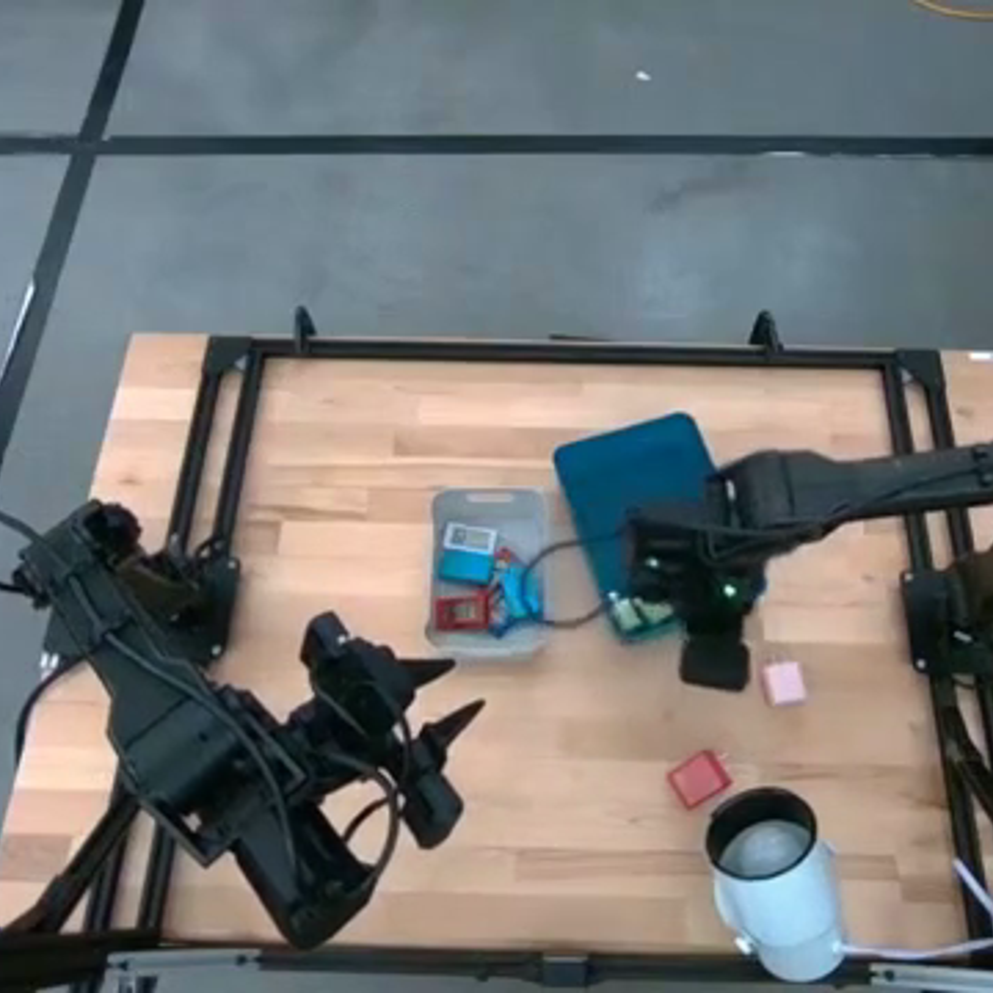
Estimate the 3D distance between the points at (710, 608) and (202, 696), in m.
0.457
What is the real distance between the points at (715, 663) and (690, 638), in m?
0.032
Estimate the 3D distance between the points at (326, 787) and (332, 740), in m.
0.032
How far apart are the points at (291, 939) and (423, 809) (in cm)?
11.1
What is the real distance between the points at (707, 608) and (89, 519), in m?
0.514
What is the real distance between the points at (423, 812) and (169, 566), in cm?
46.7
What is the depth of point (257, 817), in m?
0.517
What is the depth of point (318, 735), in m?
0.583
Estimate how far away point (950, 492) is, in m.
0.650
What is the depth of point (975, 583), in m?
0.903
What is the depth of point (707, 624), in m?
0.813
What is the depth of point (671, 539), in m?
0.723
